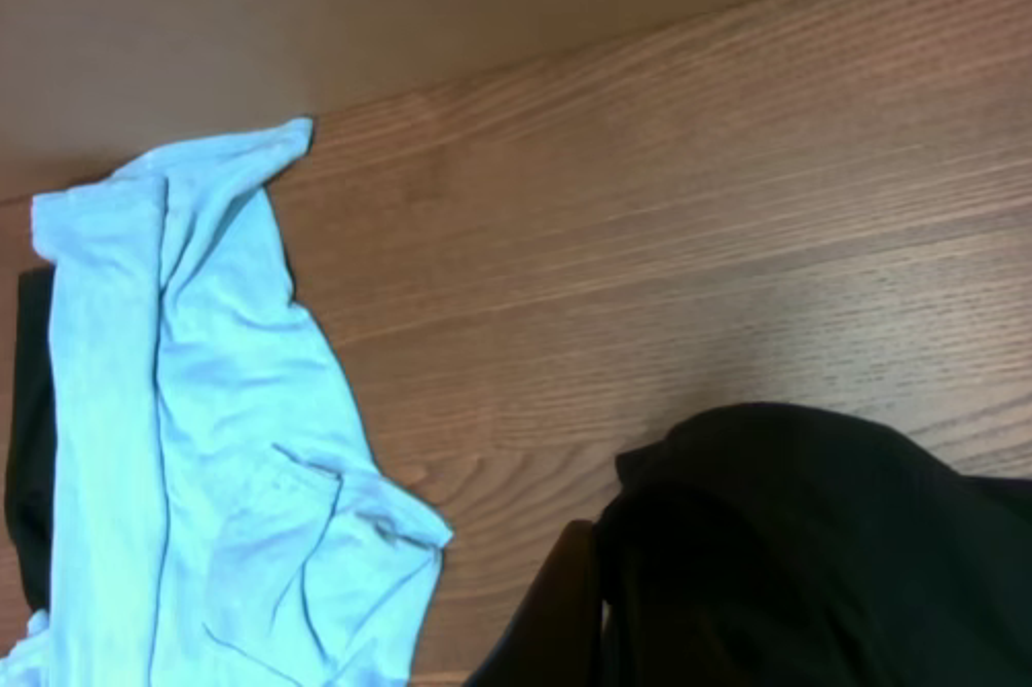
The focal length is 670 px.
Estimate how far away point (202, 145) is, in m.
0.486
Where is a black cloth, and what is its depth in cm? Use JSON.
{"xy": [29, 463], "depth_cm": 48.2}
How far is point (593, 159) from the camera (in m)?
0.426
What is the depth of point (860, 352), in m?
0.369
